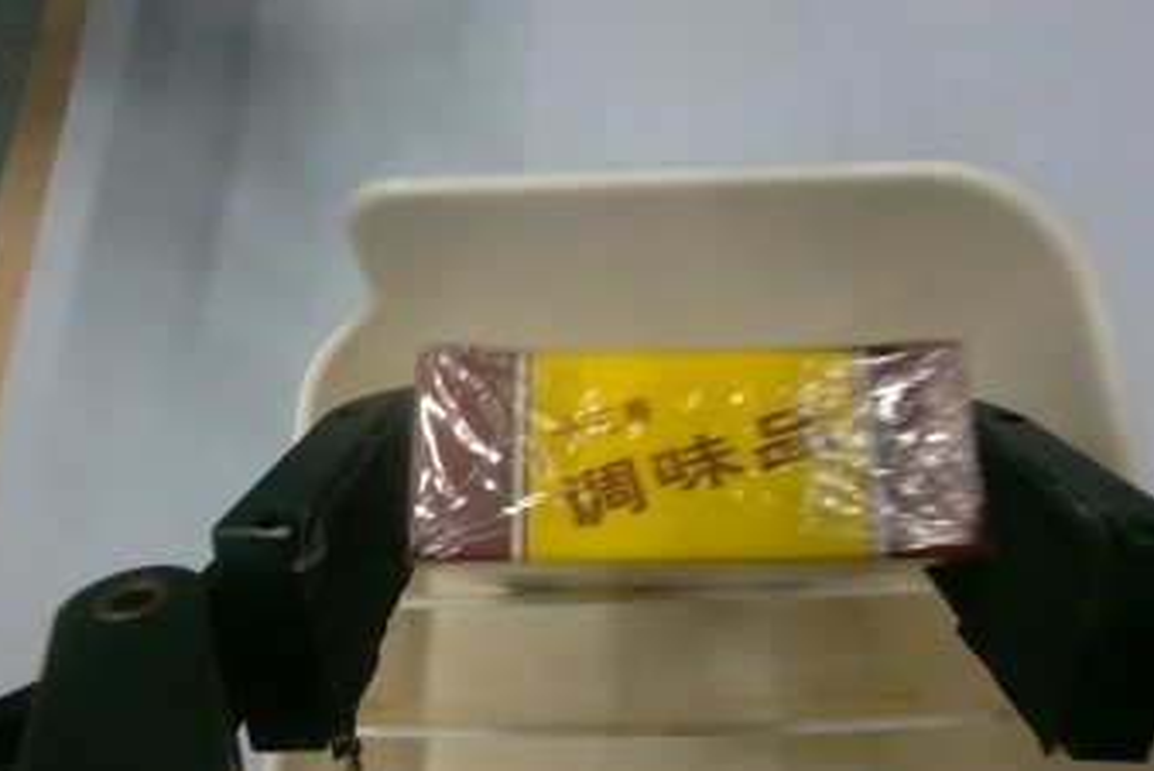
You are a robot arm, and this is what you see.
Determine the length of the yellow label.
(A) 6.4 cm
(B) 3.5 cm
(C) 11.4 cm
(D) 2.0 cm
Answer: B
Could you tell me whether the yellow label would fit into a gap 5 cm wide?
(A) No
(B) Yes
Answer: B
